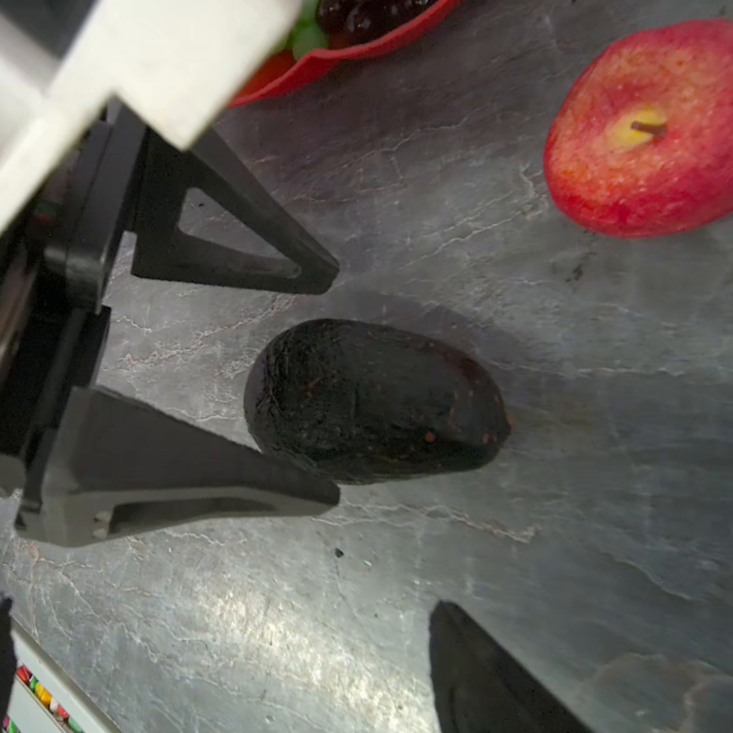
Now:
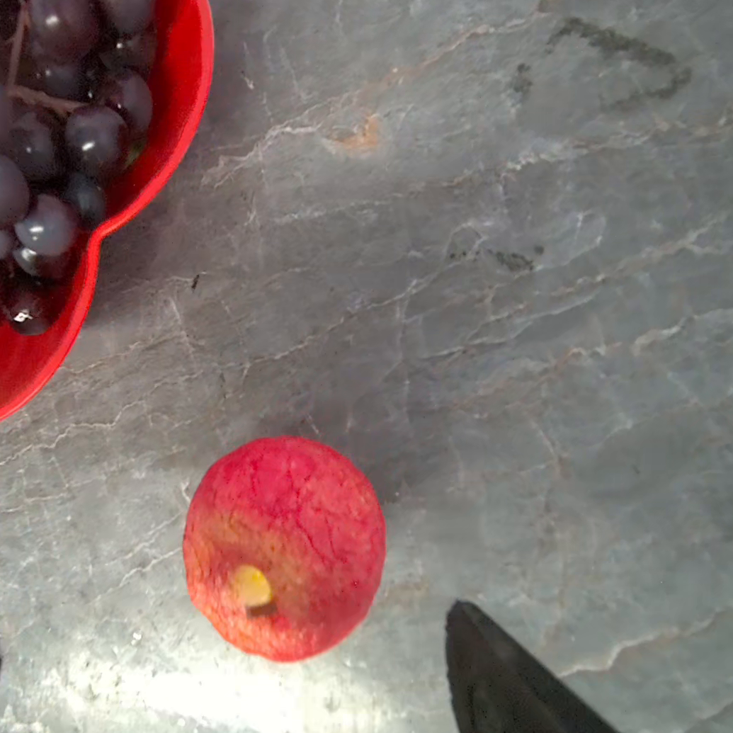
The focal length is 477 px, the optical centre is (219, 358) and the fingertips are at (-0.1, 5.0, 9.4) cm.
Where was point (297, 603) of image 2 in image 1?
[699, 108]
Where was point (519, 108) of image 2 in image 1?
out of view
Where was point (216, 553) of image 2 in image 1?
[601, 98]
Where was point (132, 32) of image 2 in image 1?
out of view
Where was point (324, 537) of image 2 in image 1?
out of view
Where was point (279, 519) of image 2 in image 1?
[694, 38]
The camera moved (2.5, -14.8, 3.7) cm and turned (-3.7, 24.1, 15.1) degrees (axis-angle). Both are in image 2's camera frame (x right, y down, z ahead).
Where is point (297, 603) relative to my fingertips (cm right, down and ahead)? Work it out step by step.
Match in image 1: (699, 108)
Lens distortion: small
With the camera's turn undone = (699, 108) rotated by (3.7, -24.1, -15.1) degrees = (352, 60)
Shift in y = 60 - 603 = -543 px
Pixels from centre = 60 - 358 = -298 px
Depth = (focal length · move down - pixels from centre · move ahead) / shift = (477 · (-14.8) - (-298) · 3.7) / (-543) = (-7059.6 - (-1102.6)) / (-543) = -5957 / (-543) = 11.0 cm
Right of the camera ≈ 1.8 cm
Down from the camera ≈ 5.3 cm
From the fingertips = (right, down, depth) - fingertips = (1.8, 5.3, 11.0) - (-0.1, 5.0, 9.4) = (1.9, 0.3, 1.6) cm
Is that point where the fingertips would close? maybe
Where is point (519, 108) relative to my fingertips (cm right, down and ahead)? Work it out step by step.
Match in image 1: out of view, so can't triangulate
Depth by eye ≈ 15.8 cm
Right of the camera ≈ 10.0 cm
Down from the camera ≈ -7.8 cm
From the fingertips = (right, down, depth) - fingertips = (10.0, -7.8, 15.8) - (-0.1, 5.0, 9.4) = (10.1, -12.8, 6.4) cm
Is that point where the fingertips would close? no
